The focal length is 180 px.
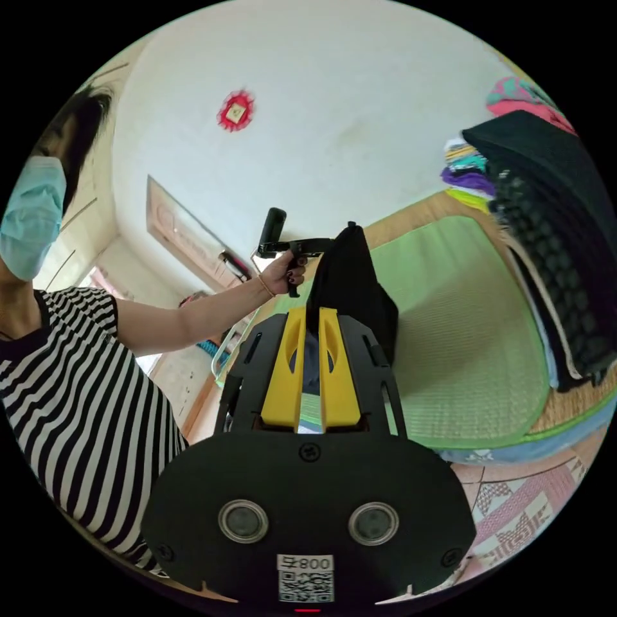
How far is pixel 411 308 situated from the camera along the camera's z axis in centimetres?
39.4

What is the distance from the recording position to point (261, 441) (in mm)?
47

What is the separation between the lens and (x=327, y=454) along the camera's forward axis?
0.04m

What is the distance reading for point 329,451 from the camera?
0.04 m
